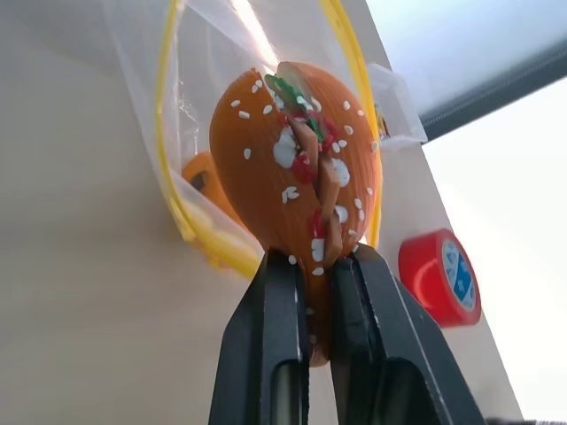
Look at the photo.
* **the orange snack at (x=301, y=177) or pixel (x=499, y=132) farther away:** pixel (x=499, y=132)
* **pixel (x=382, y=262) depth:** 7.4 cm
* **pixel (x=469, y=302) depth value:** 41.2 cm
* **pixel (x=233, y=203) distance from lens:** 8.4 cm
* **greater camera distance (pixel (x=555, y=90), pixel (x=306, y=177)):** pixel (x=555, y=90)
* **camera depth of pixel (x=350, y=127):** 8.3 cm
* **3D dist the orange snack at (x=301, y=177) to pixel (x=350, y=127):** 2.1 cm
